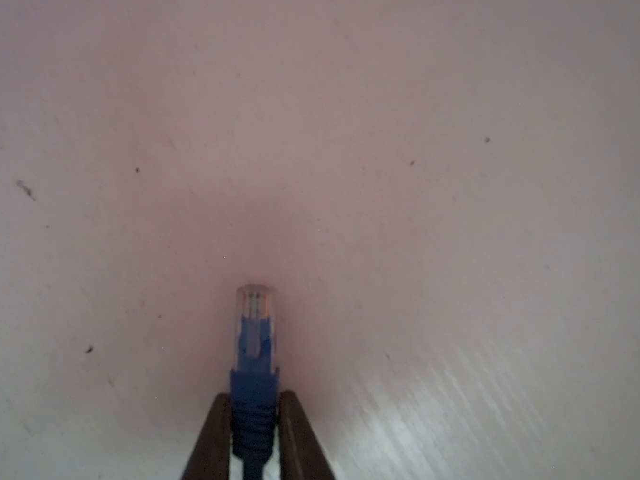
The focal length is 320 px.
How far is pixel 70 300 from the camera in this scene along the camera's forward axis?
84 millimetres

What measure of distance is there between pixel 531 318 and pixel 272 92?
3.74 inches

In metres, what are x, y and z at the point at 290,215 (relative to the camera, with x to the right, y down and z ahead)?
(-0.010, -0.007, 0.094)

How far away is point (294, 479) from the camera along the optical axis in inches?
2.62

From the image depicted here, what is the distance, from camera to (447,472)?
0.344 ft

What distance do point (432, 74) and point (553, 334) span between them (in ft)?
0.25

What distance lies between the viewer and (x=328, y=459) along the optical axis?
0.10m

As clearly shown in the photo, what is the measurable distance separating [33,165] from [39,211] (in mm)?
13

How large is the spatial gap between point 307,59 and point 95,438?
0.12 metres

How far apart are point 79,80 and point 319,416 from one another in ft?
0.39

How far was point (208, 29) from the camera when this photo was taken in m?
0.09

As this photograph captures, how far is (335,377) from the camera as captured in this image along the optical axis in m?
0.10

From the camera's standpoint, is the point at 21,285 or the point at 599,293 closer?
the point at 21,285

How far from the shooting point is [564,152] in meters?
0.10

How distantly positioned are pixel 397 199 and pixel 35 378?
12.0cm

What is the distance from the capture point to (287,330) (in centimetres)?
9.6

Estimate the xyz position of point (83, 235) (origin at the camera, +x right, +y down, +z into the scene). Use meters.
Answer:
(-0.072, -0.001, 0.084)

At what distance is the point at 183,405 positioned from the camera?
0.304 ft

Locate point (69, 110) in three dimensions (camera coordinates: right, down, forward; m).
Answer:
(-0.075, -0.037, 0.082)

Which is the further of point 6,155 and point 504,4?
point 504,4
